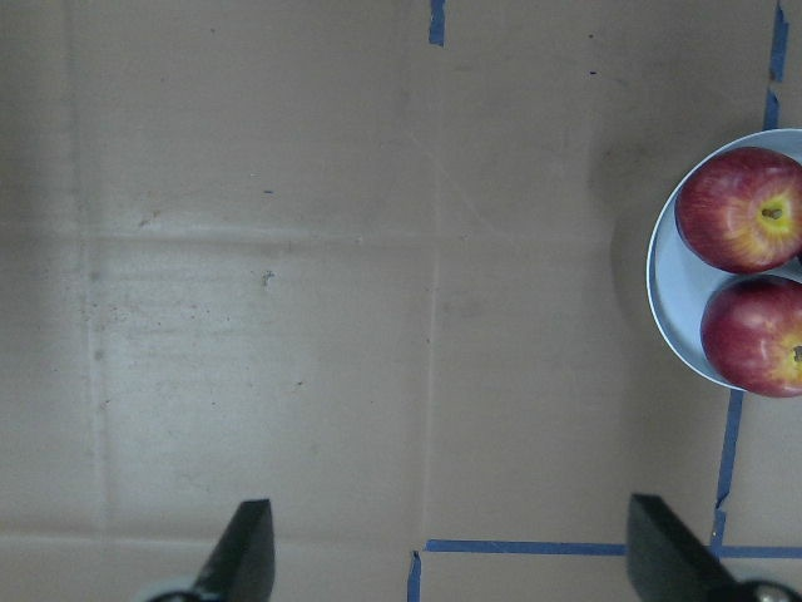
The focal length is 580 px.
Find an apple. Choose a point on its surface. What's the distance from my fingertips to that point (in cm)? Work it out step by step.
Where the fingertips would meet: pixel (446, 512), depth ≈ 16.0 cm
Apple: pixel (739, 206), depth ≈ 34.3 cm
Ahead = object depth - fingertip depth = 34.3 - 16.0 = 18.3 cm
Right of the fingertips ≈ 18.7 cm
Down from the fingertips ≈ -11.5 cm
Straight-line distance = sqrt(ahead^2 + right^2 + down^2) = sqrt(18.3^2 + 18.7^2 + (-11.5)^2) = 28.6 cm
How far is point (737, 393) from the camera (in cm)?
43.5
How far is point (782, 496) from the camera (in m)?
0.45
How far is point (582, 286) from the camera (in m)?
0.42
